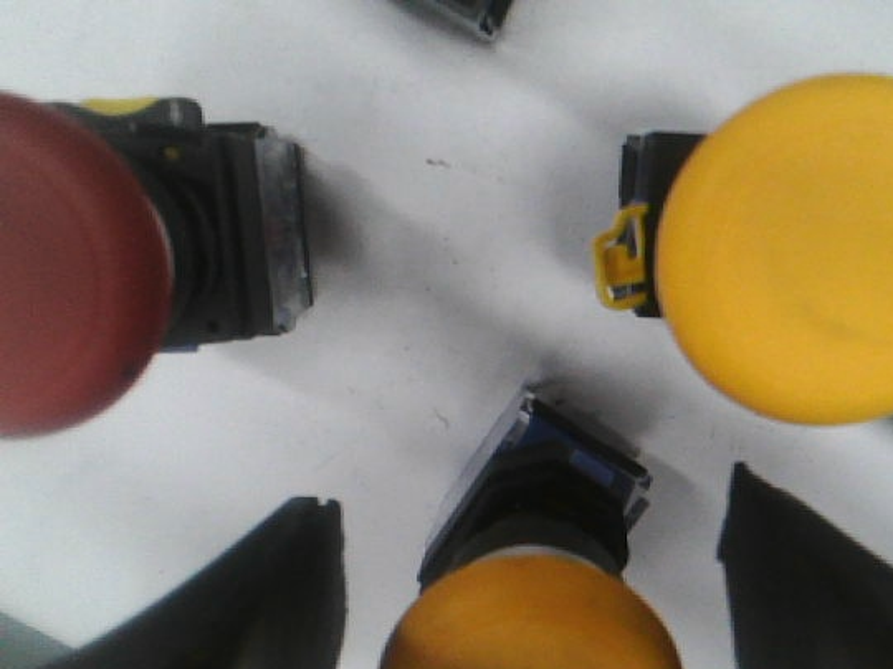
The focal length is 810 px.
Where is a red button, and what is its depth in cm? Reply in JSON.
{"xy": [86, 279], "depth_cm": 8.8}
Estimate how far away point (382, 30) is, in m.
0.154
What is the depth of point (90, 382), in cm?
9.1
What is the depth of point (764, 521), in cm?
11.3
